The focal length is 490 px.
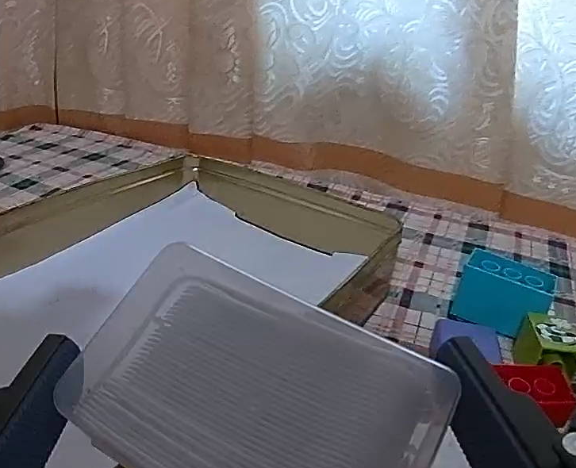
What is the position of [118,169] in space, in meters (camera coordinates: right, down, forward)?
(-0.184, -0.069, 0.505)

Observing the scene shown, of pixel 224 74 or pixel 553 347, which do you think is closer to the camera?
pixel 553 347

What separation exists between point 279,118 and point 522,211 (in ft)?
0.912

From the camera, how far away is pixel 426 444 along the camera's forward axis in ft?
0.309

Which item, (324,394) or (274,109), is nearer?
(324,394)

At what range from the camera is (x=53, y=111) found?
0.638 meters

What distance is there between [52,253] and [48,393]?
247mm

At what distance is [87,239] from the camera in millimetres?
335

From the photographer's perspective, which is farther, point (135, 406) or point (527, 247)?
point (527, 247)

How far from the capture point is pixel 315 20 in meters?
0.465

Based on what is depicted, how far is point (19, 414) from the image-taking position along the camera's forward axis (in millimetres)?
78

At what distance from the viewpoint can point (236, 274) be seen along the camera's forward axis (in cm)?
11.5

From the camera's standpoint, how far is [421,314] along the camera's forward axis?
1.033 ft

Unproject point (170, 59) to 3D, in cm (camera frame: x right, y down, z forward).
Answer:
(-13.8, -20.7, 54.4)

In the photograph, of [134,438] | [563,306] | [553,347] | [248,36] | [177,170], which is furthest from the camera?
[248,36]

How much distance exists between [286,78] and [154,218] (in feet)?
0.721

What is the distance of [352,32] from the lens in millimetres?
483

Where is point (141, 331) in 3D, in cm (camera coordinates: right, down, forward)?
(-3.3, 2.3, 10.8)

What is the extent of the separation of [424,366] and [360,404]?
17mm

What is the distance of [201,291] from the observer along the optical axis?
11.3 cm

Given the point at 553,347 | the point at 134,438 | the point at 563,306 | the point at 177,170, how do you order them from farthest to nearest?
the point at 177,170 → the point at 563,306 → the point at 553,347 → the point at 134,438

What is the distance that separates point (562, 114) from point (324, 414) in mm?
428

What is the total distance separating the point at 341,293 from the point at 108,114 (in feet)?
1.601
